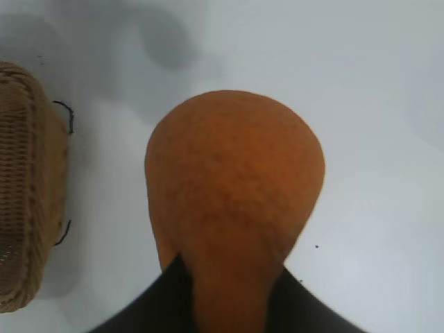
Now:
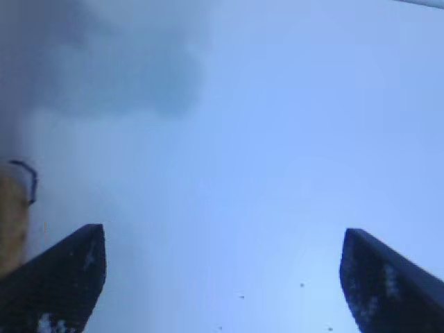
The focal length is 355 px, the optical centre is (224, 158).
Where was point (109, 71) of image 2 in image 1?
[123, 29]
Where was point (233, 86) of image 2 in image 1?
[222, 37]
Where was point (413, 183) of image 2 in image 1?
[382, 117]
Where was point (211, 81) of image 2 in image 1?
[205, 34]
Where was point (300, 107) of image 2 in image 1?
[280, 53]
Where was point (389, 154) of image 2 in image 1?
[359, 92]
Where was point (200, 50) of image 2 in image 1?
[195, 9]
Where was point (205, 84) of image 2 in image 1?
[199, 37]
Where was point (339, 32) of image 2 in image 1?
out of view
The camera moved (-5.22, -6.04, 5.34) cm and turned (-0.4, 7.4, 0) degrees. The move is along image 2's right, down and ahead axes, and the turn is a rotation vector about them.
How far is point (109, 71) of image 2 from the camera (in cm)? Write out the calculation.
Same point in image 1: (123, 29)
Lens distortion: small
Corrected for the turn = (123, 29) rotated by (0.4, -7.4, 0) degrees = (71, 20)
Disparity in y = 20 - 71 = -51 px
Pixels from centre = 20 - 158 = -138 px
Depth = (focal length * move down - pixels from centre * move ahead) / disparity = (355 * (-6.04) - (-138) * 5.34) / (-51) = (-2144.2 - (-736.92)) / (-51) = -1407.28 / (-51) = 27.6 cm
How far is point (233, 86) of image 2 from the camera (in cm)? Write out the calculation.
Same point in image 1: (222, 37)
Lens distortion: small
Corrected for the turn = (222, 37) rotated by (0.4, -7.4, 0) degrees = (176, 33)
Disparity in x = 176 - 233 = -57 px
Pixels from centre = 176 - 224 = -48 px
Depth = (focal length * move right - pixels from centre * move ahead) / disparity = (355 * (-5.22) - (-48) * 5.34) / (-57) = (-1853.1 - (-256.32)) / (-57) = -1596.78 / (-57) = 28.0 cm
